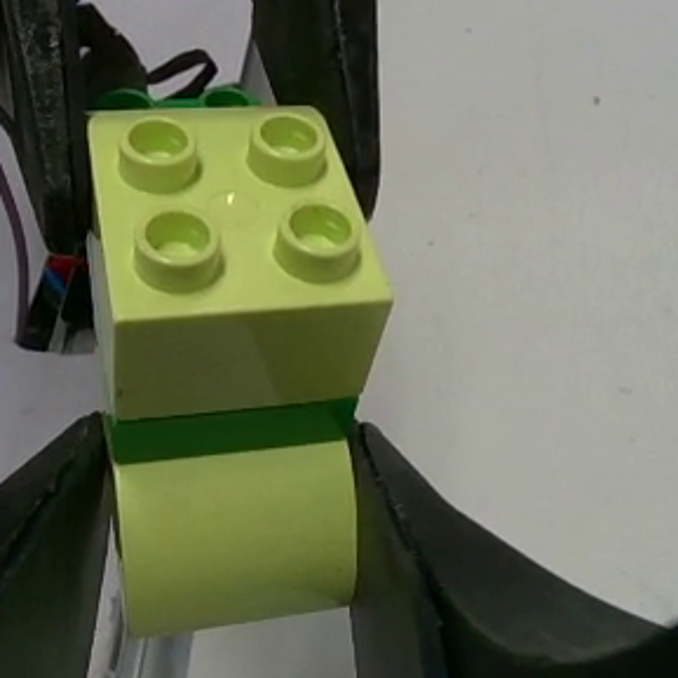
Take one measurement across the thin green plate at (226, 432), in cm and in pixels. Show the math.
Real size ≈ 3.2 cm
Edge pixels: (110, 442), (353, 420)
Size in the image = √((353 - 110)² + (442 - 420)²) = 244 px
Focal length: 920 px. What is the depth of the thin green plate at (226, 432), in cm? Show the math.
Distance = focal length · real size / size in the image = 920 · 3.2 / 244 = 12.1 cm
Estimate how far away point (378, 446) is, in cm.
12.9
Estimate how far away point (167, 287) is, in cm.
9.8
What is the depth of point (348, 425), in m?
0.122
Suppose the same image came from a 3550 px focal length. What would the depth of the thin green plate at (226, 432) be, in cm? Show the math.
Distance = focal length · real size / size in the image = 3550 · 3.2 / 244 = 46.6 cm
